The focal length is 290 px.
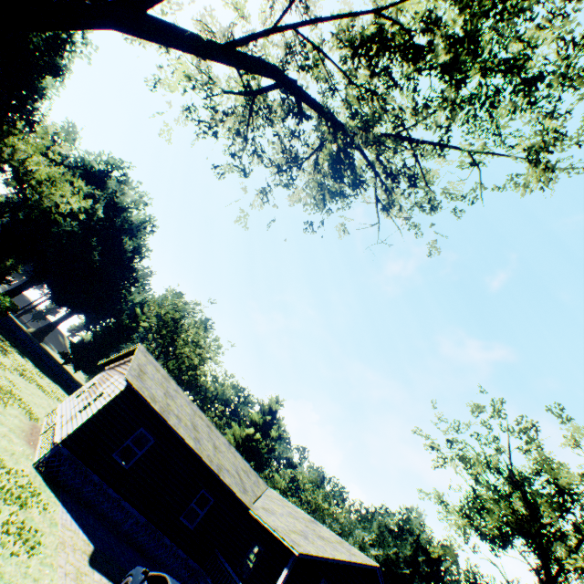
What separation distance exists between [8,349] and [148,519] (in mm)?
25359

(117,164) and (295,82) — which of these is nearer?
(295,82)

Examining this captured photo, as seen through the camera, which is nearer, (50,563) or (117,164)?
(50,563)

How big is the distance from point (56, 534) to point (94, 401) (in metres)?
7.65

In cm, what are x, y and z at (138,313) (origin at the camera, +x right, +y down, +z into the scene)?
(-4124, 575, 7831)

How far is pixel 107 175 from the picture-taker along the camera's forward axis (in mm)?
65250

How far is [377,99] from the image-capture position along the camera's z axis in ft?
30.6

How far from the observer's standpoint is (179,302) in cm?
5428

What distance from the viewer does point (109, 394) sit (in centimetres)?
1495

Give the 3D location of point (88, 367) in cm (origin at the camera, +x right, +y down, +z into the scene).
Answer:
(-4898, 1816, 7044)

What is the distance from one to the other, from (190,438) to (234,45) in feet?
54.1

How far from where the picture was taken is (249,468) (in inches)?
882

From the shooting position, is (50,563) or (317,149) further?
(317,149)

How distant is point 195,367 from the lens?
239 feet

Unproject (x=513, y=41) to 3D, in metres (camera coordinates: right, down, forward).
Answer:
(5.74, -6.50, 7.57)

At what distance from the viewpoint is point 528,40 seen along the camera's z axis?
31.5 ft

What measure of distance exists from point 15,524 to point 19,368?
989 inches

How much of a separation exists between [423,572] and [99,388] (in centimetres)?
5895

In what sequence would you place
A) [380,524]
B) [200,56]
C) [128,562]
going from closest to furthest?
1. [200,56]
2. [128,562]
3. [380,524]

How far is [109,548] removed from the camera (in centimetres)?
1165

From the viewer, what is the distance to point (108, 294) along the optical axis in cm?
5653

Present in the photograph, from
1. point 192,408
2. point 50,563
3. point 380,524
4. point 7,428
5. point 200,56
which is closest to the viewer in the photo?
point 200,56

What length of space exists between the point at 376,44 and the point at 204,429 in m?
21.3
